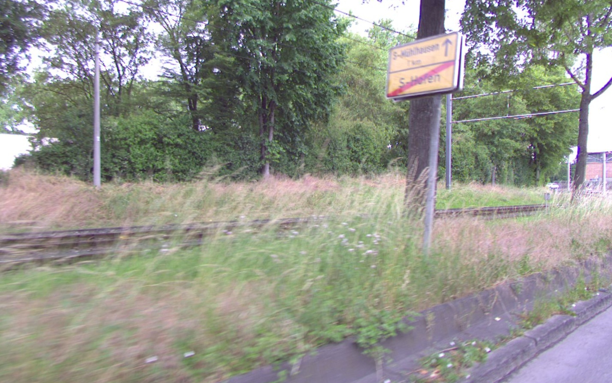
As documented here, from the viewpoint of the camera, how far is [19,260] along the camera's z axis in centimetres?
740

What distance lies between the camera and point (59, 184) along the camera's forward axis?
14246mm

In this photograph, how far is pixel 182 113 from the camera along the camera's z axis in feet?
58.7

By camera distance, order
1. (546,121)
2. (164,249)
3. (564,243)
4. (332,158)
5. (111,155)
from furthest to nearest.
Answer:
(546,121) → (332,158) → (111,155) → (164,249) → (564,243)

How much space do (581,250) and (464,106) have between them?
38.2 meters

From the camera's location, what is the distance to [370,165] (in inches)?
1111

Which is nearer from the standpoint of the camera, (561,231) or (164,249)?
(561,231)

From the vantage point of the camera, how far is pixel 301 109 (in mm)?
22291

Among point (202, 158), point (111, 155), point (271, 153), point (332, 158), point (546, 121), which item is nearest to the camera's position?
point (111, 155)

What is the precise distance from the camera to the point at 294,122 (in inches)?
812

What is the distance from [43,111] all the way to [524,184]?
46.3 meters

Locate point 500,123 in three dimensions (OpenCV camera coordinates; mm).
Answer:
(17121, -5769, 38933)

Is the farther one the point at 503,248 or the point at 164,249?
the point at 164,249

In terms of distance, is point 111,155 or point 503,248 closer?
point 503,248

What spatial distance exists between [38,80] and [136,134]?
6189 millimetres

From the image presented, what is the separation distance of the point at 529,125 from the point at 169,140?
3970cm

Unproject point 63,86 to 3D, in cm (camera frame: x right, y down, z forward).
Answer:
(-1196, -495, 2013)

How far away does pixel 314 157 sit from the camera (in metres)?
24.3

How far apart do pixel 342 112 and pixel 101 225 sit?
16.6 metres

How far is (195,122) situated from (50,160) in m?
5.91

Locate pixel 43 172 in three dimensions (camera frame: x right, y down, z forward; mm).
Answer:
(-9654, -671, 15032)

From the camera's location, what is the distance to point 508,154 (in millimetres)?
39954

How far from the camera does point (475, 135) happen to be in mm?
37366
